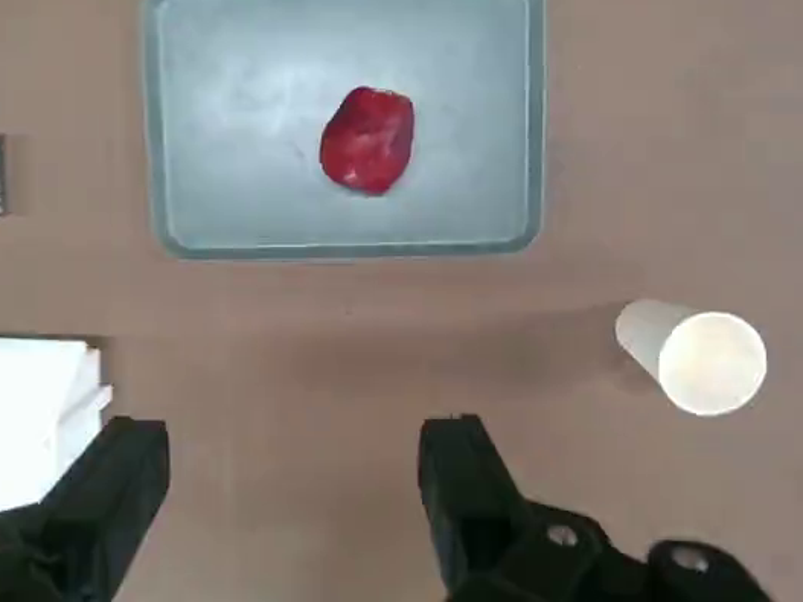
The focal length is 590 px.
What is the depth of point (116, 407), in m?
0.57
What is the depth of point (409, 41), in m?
0.52
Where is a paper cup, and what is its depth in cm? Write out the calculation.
Pixel: (692, 355)
Edge pixels: (679, 407), (697, 311)
Span in the image = √((697 − 679)² + (407 − 311)²) = 98 px
Actual span ≈ 7.3 cm
Distance from the camera = focal length × actual span ÷ span in the image = 590 × 7.3 ÷ 98 = 43.9 cm
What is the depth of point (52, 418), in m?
0.46
